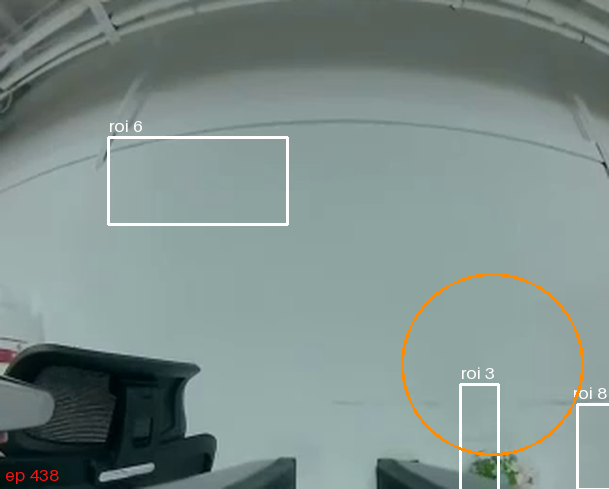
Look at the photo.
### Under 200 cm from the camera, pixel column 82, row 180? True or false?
True

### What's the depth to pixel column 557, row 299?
77.5 cm

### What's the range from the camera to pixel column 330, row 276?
91.8 cm

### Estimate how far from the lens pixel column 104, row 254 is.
111.1 cm

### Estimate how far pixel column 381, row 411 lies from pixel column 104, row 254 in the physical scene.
123.8 cm

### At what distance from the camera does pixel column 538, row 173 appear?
102.8 cm

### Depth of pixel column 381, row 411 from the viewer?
70.2 cm

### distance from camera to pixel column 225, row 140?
128.7 cm

